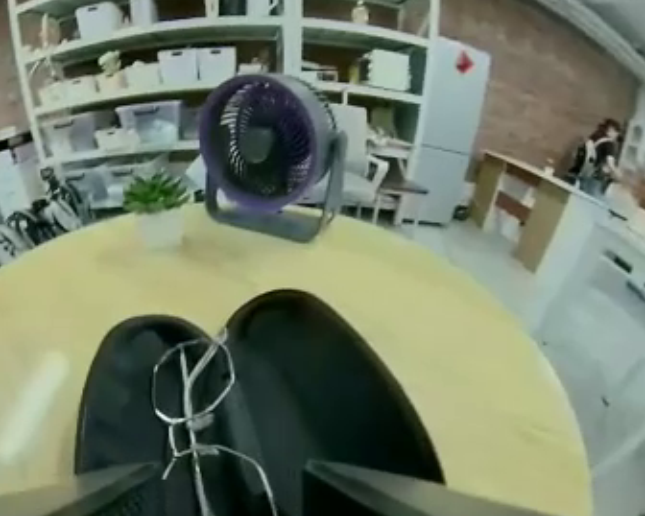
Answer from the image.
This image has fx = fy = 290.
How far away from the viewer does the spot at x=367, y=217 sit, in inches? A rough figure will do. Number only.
99
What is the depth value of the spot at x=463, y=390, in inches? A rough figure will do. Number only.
7
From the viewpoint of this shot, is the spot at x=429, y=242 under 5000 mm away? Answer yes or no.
Yes
